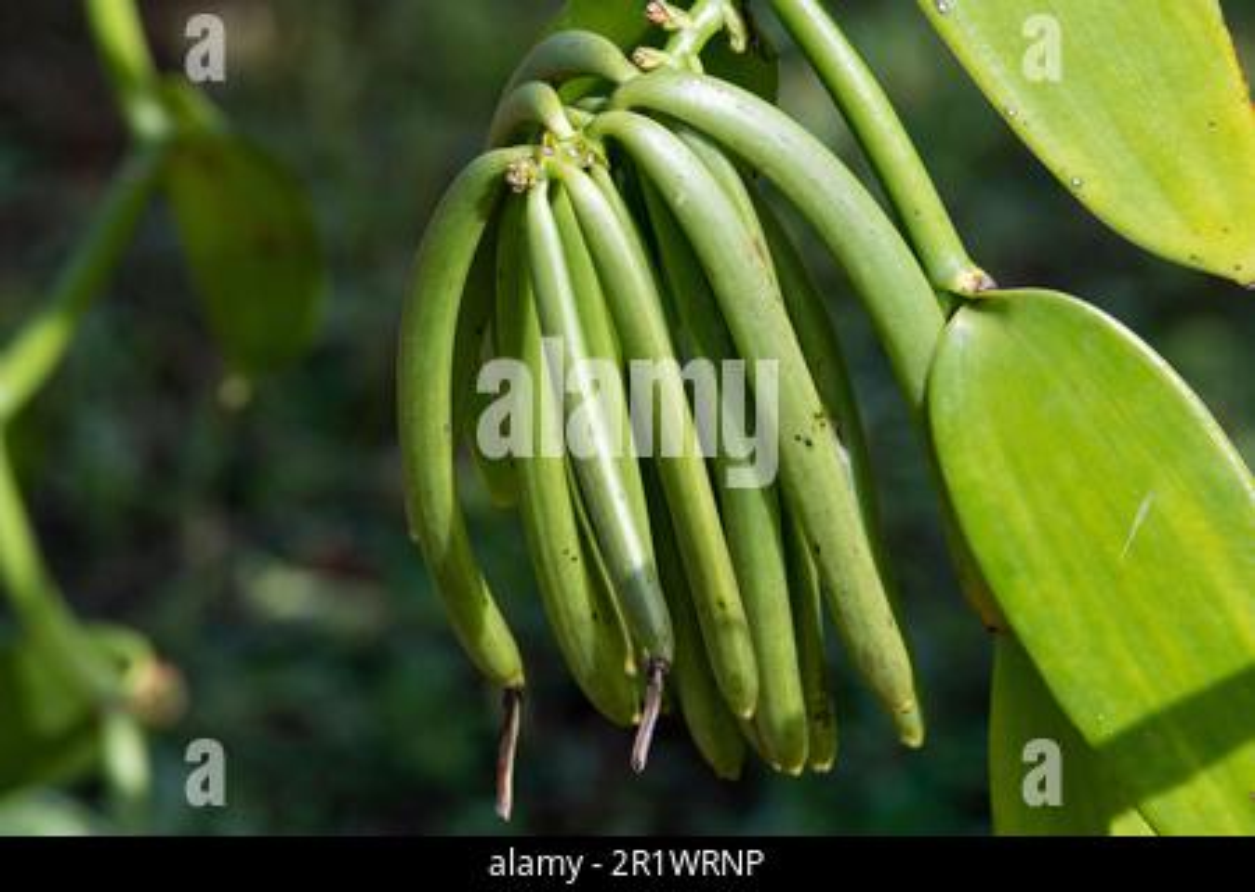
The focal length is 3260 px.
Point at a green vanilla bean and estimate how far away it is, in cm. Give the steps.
Location: (793, 411)
Endpoints: (642, 82), (921, 740)
Span in pixels = √((921 - 642)² + (740 - 82)²) = 715 px
Actual span ≈ 14.7 cm
Depth = focal length × actual span / span in pixels = 3260 × 14.7 / 715 = 67.0 cm
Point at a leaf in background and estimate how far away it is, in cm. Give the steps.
Location: (246, 246)
Endpoints: (207, 129), (285, 360)
Span in pixels = √((285 - 207)² + (360 - 129)²) = 244 px
Actual span ≈ 8.3 cm
Depth = focal length × actual span / span in pixels = 3260 × 8.3 / 244 = 110.9 cm
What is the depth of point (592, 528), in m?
0.67
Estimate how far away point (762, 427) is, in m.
0.67
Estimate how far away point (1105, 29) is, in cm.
67.7
